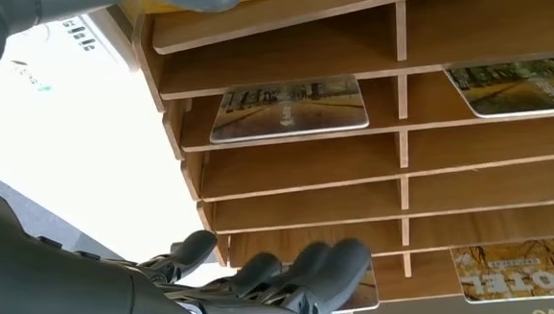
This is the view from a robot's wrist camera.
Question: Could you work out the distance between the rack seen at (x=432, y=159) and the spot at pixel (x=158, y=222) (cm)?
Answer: 32.5

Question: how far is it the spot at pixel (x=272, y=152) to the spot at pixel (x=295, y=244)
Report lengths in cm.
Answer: 5.3

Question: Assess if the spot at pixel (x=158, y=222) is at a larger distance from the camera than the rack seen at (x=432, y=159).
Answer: yes

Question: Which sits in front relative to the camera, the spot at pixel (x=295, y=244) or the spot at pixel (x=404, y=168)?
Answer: spot at pixel (x=404, y=168)

